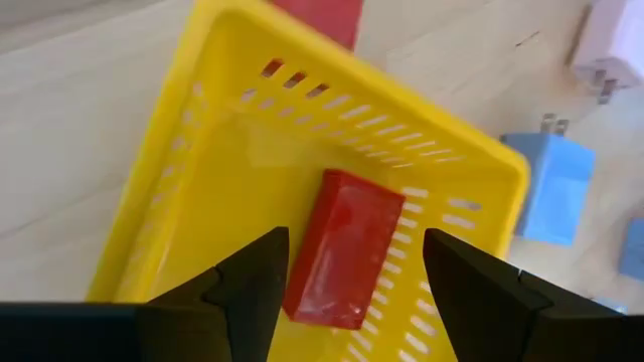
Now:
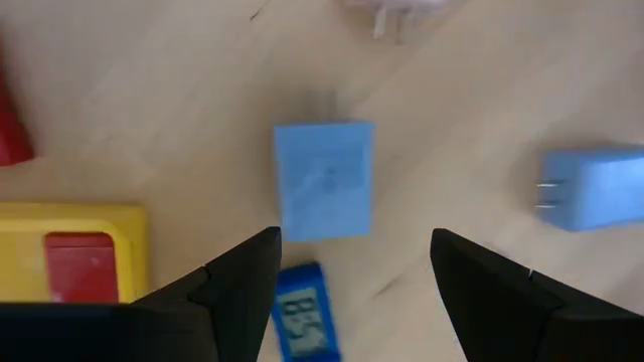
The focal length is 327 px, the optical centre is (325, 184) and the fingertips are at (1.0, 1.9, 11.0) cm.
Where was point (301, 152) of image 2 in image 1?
[557, 160]
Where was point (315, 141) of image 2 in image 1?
[567, 154]
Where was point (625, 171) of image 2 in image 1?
out of view
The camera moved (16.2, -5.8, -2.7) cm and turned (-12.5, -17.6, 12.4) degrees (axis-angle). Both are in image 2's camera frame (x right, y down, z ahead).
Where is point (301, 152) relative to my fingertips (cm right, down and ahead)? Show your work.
Match in image 1: (557, 160)
Lens distortion: small
With the camera's turn undone = (557, 160) rotated by (12.5, 17.6, -12.4) degrees = (760, -24)
Shift in x = 760 − 301 = 459 px
Pixels from centre = 760 − 325 = 435 px
Depth = (focal length × move right − pixels from centre × move ahead) ÷ shift = (327 × 16.2 − 435 × (-2.7)) ÷ 459 = (5297.4 − (-1174.5)) ÷ 459 = 6471.9 ÷ 459 = 14.1 cm
Right of the camera = (x − centre x) × depth ÷ focal length = (301 − 325) × 14.1 ÷ 327 = -1.0 cm
Down from the camera = (y − centre y) × depth ÷ focal length = (152 − 184) × 14.1 ÷ 327 = -1.4 cm
From the fingertips = (right, down, depth) − fingertips = (-1.0, -1.4, 14.1) − (1.0, 1.9, 11.0) = (-2.0, -3.3, 3.1) cm
If I closed now, would that point be between the fingertips? no
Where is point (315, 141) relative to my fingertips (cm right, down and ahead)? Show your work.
Match in image 1: (567, 154)
Lens distortion: small
With the camera's turn undone = (567, 154) rotated by (12.5, 17.6, -12.4) degrees = (780, -40)
Shift in x = 780 − 315 = 465 px
Pixels from centre = 780 − 325 = 455 px
Depth = (focal length × move right − pixels from centre × move ahead) ÷ shift = (327 × 16.2 − 455 × (-2.7)) ÷ 465 = (5297.4 − (-1228.5)) ÷ 465 = 6525.9 ÷ 465 = 14.0 cm
Right of the camera = (x − centre x) × depth ÷ focal length = (315 − 325) × 14.0 ÷ 327 = -0.4 cm
Down from the camera = (y − centre y) × depth ÷ focal length = (141 − 184) × 14.0 ÷ 327 = -1.8 cm
From the fingertips = (right, down, depth) − fingertips = (-0.4, -1.8, 14.0) − (1.0, 1.9, 11.0) = (-1.4, -3.7, 3.0) cm
If I closed now, would that point be between the fingertips? no
